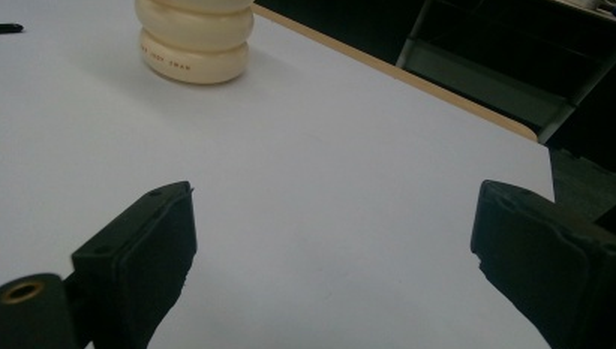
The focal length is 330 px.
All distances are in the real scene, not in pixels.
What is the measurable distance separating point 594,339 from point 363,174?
0.209 meters

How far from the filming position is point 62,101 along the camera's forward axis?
245 mm

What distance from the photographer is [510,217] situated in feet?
0.262

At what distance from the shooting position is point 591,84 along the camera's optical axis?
140.4 centimetres

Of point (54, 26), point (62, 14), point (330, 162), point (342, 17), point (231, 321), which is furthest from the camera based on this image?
point (342, 17)

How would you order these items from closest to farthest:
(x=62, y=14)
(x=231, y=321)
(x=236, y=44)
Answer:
(x=231, y=321), (x=236, y=44), (x=62, y=14)

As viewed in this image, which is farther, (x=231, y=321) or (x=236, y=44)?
(x=236, y=44)

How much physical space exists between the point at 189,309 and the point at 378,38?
6.344 ft

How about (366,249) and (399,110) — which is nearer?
(366,249)

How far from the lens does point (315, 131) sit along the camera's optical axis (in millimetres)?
298

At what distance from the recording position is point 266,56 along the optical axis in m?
0.390

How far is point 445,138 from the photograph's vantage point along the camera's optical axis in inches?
13.72

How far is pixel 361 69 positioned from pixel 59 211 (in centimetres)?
36.5

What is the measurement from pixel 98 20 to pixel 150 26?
0.465ft

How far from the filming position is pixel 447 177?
11.63 inches

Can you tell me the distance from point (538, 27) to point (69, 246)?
1.822 meters

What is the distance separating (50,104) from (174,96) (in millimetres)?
89

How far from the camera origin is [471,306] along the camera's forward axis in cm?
20.0

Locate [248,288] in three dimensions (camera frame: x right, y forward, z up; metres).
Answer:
(-0.032, 0.174, -0.061)

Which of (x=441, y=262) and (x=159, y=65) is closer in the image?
(x=441, y=262)

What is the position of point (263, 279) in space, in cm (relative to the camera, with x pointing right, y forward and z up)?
(-2.5, 18.0, -5.8)

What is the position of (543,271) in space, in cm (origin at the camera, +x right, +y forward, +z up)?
(5.1, 7.1, -2.1)

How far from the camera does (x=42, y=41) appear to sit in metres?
0.298
